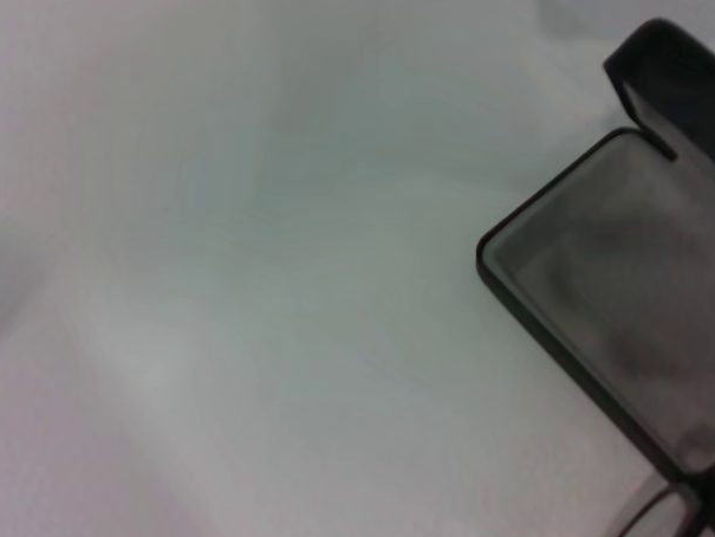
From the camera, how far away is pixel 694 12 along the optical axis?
0.239 metres

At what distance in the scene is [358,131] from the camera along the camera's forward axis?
0.239 metres

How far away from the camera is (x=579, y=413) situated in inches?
8.11

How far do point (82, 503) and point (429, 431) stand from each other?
104 millimetres

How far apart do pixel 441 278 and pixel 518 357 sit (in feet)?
0.109

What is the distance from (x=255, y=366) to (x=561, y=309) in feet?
0.307

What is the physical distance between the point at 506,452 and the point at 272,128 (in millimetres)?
129

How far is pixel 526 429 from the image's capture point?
0.206 meters

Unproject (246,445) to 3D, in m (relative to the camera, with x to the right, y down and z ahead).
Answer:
(-0.033, 0.052, 0.213)

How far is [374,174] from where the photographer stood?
0.234 m

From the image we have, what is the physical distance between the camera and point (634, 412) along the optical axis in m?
0.200

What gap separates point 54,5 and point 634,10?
0.674 feet

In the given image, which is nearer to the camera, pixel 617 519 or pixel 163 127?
pixel 617 519

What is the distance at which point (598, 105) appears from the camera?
233 mm

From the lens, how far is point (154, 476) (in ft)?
0.701

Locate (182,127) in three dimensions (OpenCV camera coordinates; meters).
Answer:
(-0.060, -0.048, 0.247)

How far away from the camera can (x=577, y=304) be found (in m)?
0.210

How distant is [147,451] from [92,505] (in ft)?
0.070

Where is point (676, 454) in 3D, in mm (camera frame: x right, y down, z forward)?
(87, 51, 195)
